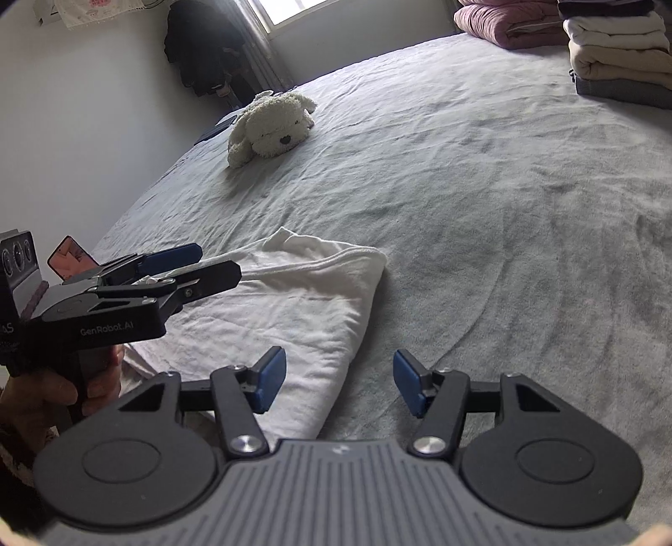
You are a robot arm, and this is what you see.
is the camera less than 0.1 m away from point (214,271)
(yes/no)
no
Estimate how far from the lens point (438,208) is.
0.25 m
